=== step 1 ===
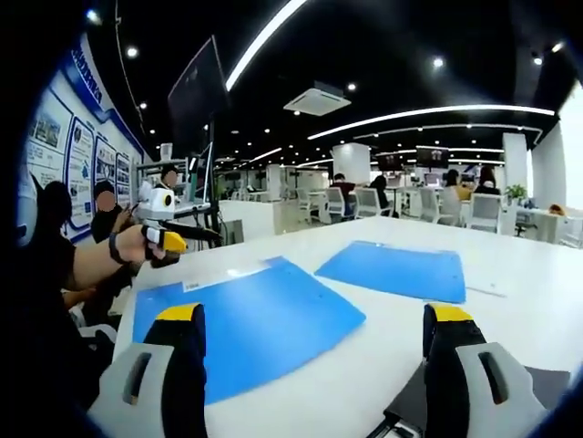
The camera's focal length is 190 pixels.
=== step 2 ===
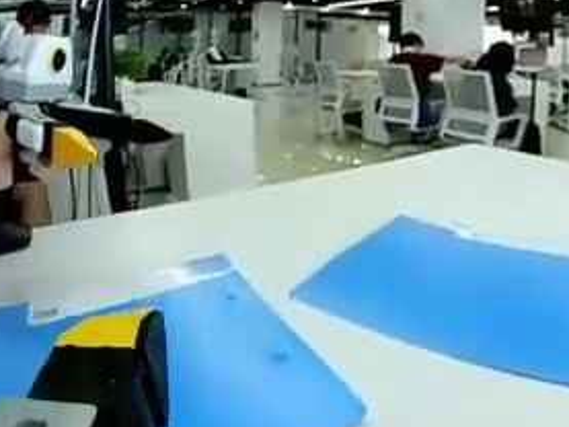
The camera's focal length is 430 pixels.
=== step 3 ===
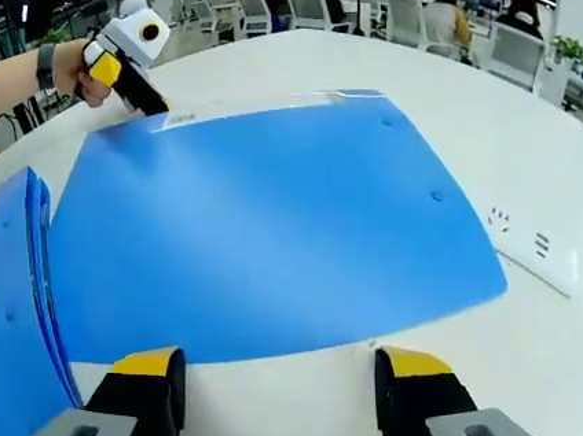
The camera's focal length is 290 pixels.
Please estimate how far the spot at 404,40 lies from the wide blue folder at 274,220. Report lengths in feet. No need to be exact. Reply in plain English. ~9 ft
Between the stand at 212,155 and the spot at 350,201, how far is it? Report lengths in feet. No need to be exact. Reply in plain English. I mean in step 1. ~10 ft
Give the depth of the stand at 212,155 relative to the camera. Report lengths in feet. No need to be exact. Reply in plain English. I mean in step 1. 2 ft from the camera.
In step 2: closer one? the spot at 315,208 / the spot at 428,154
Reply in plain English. The nearer one is the spot at 315,208.
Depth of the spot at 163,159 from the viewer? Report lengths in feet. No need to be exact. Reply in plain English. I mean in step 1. The spot at 163,159 sits about 12 ft away.
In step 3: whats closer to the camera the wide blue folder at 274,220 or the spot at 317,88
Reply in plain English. I'd say the wide blue folder at 274,220.
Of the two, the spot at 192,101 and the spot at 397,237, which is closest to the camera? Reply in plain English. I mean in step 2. The spot at 397,237 is in front.
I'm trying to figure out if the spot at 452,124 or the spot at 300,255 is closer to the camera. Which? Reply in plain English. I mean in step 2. Going with the spot at 300,255.
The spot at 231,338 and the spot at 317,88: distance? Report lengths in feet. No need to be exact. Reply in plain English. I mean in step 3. roughly 1 ft
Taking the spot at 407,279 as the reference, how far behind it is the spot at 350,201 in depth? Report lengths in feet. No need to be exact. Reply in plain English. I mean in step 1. About 11 ft further away.
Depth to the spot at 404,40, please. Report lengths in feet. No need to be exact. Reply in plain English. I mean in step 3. About 7 ft.
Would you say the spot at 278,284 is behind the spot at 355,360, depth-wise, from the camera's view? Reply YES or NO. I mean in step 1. YES
